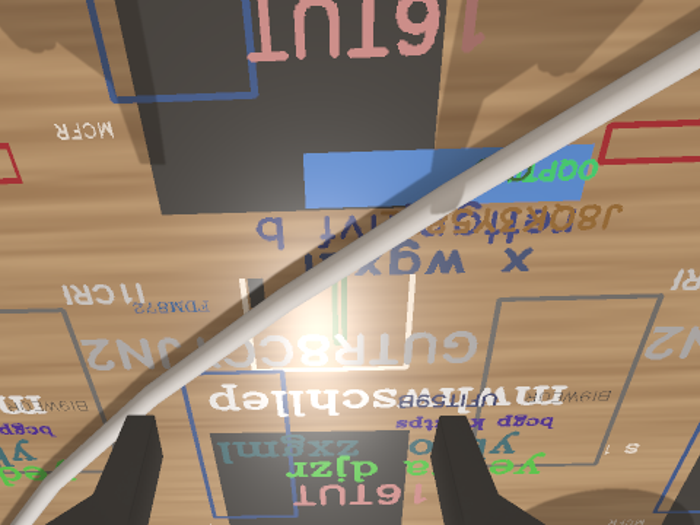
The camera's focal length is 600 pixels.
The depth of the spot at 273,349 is 17.5 cm.
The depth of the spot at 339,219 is 15.0 cm.
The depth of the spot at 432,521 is 23.1 cm.
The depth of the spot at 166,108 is 13.1 cm.
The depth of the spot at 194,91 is 12.9 cm.
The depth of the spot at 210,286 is 16.0 cm.
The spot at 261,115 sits 13.3 cm from the camera.
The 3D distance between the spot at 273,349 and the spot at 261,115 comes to 7.2 cm.
